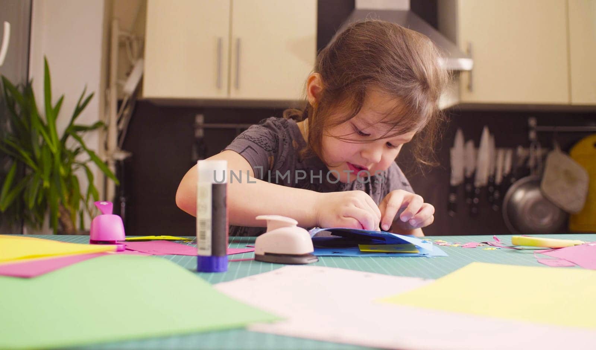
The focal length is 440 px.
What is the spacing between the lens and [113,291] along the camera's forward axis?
39 cm

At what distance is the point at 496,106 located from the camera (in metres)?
2.11

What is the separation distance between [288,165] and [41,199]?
123cm

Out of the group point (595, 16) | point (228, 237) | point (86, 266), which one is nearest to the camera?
point (86, 266)

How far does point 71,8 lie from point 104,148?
2.19 ft

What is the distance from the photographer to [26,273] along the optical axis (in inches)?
18.0

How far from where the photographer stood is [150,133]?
7.24 feet

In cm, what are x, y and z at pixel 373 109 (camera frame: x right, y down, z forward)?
(16, -14, 96)

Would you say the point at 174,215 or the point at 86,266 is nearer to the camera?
the point at 86,266

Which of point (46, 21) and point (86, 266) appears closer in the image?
point (86, 266)

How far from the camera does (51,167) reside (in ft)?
6.00

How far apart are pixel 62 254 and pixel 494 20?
1.99 m

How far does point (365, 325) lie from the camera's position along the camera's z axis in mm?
330

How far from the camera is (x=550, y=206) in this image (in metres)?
2.15

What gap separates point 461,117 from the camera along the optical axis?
2266mm

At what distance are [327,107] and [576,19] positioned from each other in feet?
5.35

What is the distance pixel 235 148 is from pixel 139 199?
1.40 m

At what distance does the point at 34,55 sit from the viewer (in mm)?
2045

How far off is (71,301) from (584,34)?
7.69ft

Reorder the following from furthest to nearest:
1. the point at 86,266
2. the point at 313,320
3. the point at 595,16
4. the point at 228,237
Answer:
1. the point at 595,16
2. the point at 228,237
3. the point at 86,266
4. the point at 313,320

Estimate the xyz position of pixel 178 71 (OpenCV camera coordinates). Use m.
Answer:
(-0.51, -0.44, 1.89)

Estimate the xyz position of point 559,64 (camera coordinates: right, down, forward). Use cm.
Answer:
(118, -50, 200)
